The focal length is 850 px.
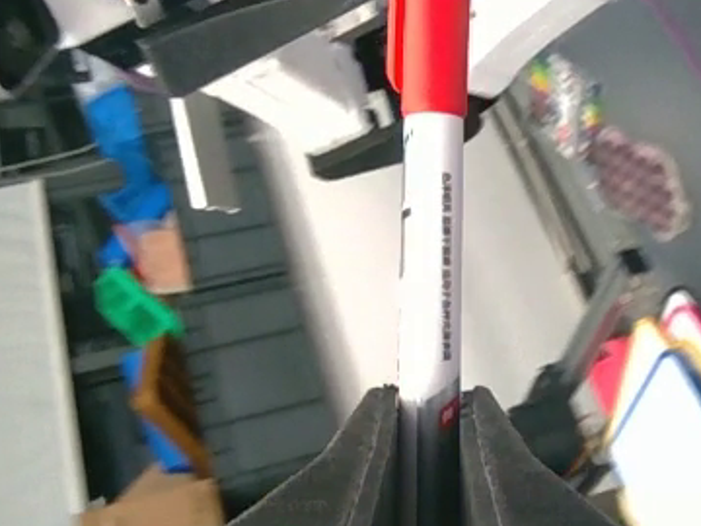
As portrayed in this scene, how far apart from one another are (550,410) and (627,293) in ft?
0.843

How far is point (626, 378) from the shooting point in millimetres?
833

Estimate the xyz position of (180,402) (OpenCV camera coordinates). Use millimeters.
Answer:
(-427, 357, 2199)

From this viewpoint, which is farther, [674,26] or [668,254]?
[668,254]

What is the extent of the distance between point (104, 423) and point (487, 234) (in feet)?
4.317

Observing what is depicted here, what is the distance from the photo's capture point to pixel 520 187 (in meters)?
2.754

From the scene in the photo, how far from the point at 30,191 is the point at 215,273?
951 mm

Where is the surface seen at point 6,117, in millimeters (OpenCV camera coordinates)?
(-1250, -530, 3259)

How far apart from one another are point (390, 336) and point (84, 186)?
1346mm

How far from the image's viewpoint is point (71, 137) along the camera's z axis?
126.57 inches

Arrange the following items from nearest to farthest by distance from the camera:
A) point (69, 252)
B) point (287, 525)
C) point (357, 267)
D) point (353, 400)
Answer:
point (287, 525) < point (353, 400) < point (357, 267) < point (69, 252)

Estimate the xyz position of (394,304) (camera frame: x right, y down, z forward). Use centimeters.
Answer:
(13.4, 12.3, 246.0)

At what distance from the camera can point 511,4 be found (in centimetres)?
51.8

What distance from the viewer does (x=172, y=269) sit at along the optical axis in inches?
98.52

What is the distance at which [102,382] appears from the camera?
271.4cm

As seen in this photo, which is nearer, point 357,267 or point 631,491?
point 631,491

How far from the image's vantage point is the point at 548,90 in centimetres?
95.0

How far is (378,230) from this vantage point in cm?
259.3

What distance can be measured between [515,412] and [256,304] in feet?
4.730

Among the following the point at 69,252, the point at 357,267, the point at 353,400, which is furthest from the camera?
the point at 69,252

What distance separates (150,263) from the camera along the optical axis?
2.515 metres

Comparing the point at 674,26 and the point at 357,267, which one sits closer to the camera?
the point at 674,26

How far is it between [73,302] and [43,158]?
61.7 cm
